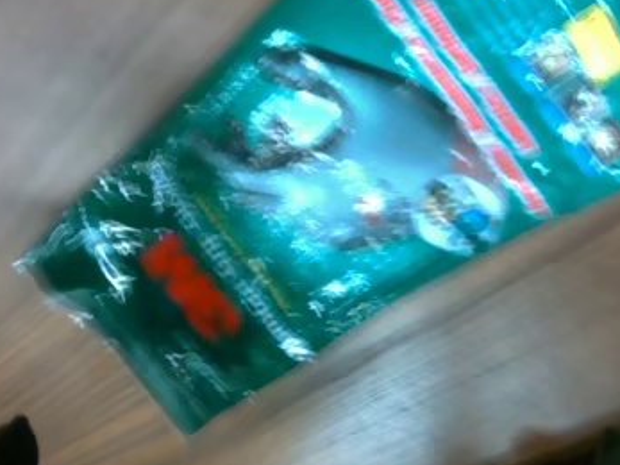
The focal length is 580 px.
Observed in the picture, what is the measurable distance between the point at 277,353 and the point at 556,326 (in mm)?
136

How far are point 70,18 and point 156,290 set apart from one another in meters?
0.145

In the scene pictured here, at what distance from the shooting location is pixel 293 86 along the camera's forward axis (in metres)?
0.243

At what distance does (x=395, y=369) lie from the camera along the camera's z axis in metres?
0.298

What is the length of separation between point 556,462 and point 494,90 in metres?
0.189

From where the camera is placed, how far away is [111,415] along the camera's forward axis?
396 mm

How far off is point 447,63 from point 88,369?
304mm

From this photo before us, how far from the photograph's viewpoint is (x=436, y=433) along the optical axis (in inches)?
11.93

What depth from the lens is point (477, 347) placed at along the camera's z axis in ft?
0.907

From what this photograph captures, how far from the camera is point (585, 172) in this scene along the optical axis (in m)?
0.214

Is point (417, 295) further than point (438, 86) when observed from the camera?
Yes

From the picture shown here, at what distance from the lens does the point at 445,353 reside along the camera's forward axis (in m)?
0.283

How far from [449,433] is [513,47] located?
19.5cm

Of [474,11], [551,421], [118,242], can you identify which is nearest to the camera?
[474,11]

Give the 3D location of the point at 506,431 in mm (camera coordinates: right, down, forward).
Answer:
(99, 100, 288)

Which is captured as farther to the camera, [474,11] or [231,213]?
[231,213]

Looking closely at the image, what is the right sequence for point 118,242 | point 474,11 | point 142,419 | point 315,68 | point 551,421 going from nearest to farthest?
point 474,11 → point 315,68 → point 551,421 → point 118,242 → point 142,419

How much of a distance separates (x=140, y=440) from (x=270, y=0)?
29.8cm

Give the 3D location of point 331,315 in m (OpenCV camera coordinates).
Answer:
(0.010, 0.040, 0.281)

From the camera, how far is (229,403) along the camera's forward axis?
0.327 meters

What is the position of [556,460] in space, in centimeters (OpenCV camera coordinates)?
(12.2, 11.3, 28.4)

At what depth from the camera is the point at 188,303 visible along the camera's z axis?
12.05 inches

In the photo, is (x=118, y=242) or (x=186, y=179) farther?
(x=118, y=242)
